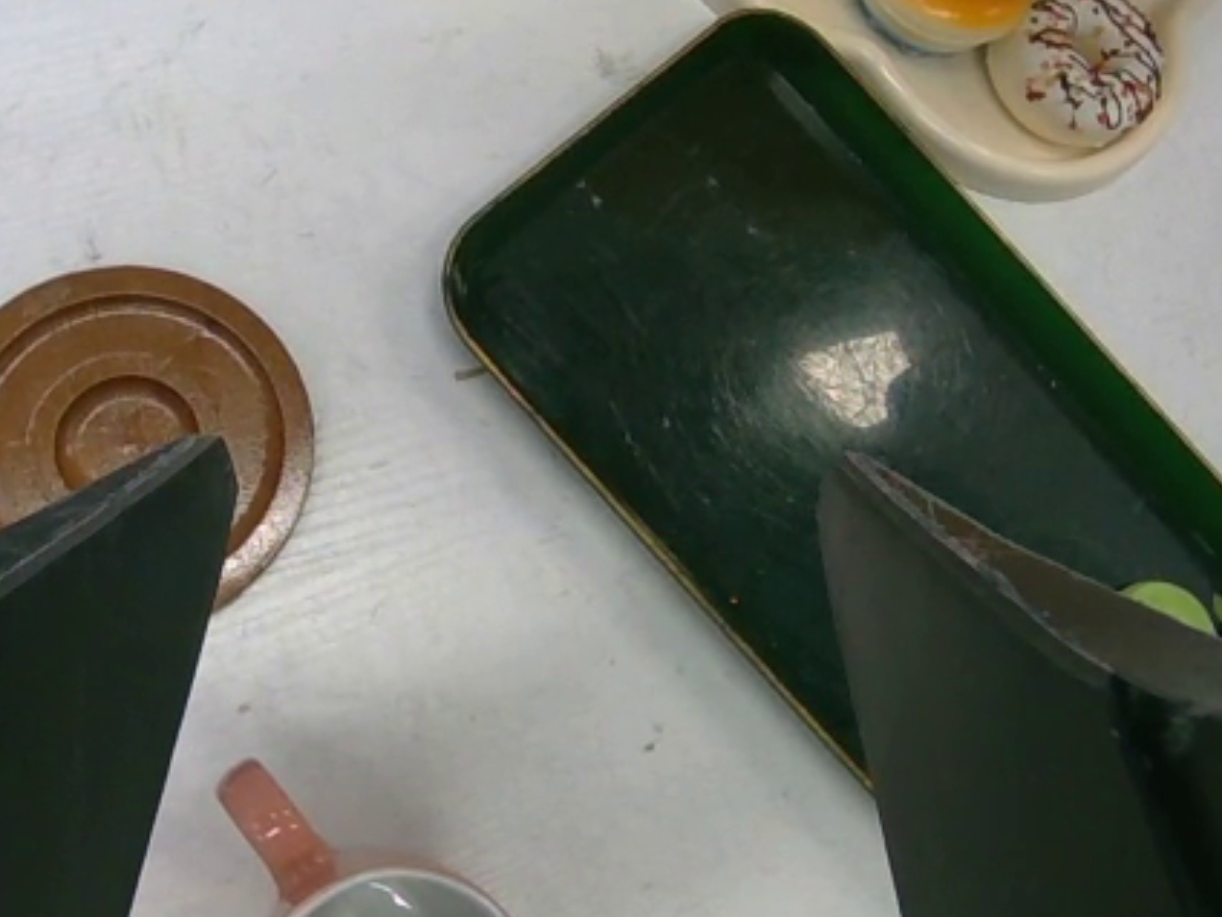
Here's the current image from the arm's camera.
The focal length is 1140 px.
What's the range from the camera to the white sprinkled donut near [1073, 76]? 16.8in
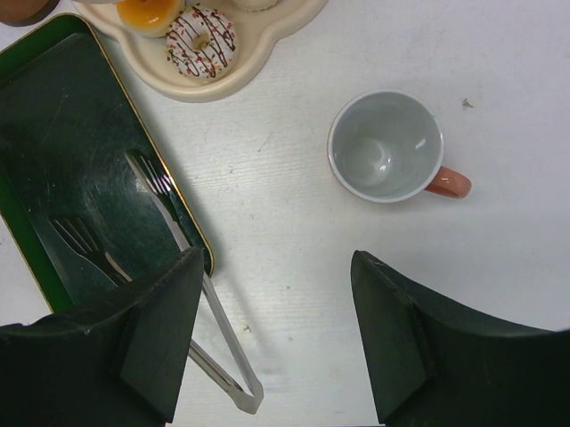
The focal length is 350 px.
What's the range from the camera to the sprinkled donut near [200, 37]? 12.9in
